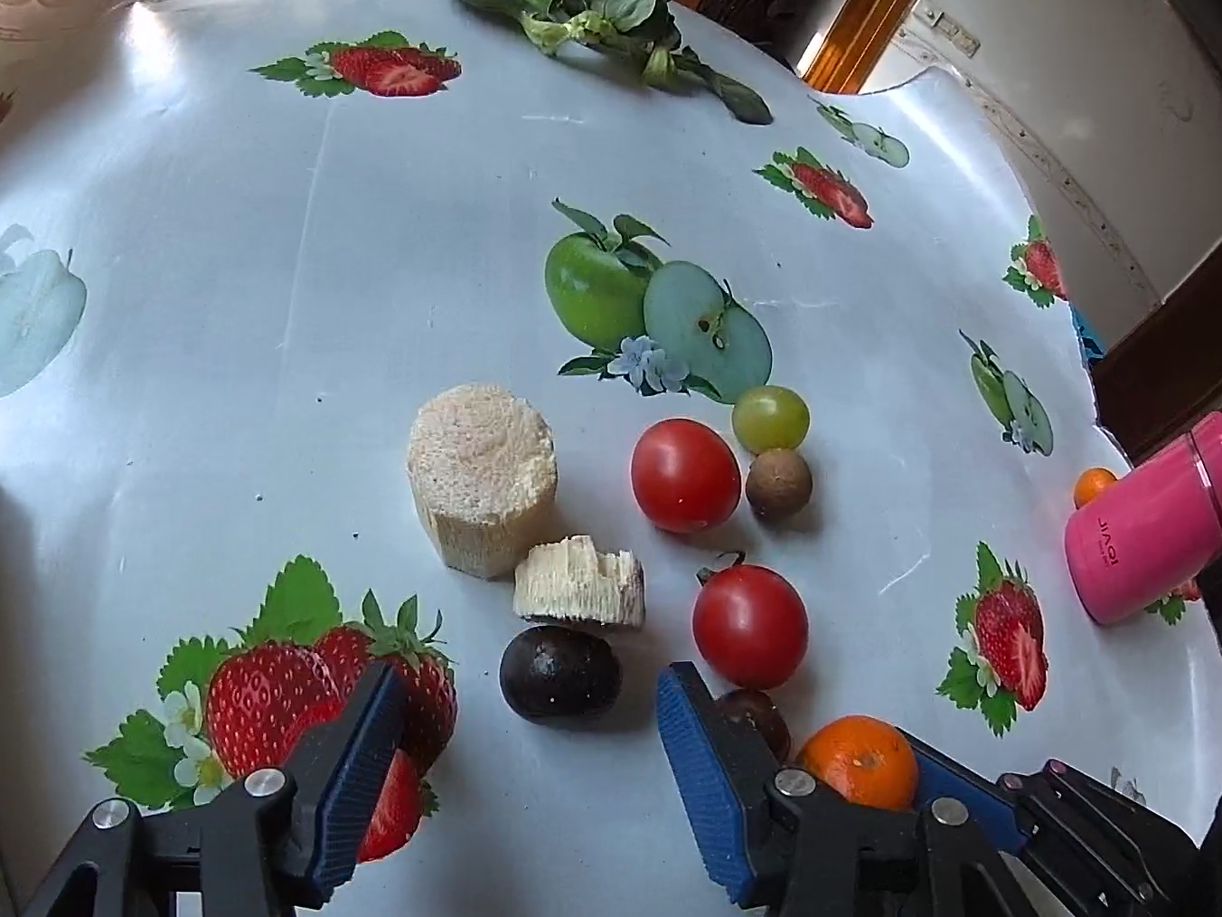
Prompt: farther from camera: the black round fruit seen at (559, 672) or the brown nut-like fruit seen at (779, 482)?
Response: The brown nut-like fruit

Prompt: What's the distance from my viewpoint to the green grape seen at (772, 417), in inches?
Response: Roughly 6.2 inches

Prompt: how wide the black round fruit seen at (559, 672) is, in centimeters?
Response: Roughly 2.7 centimeters

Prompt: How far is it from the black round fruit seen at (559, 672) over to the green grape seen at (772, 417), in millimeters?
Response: Roughly 104 millimeters

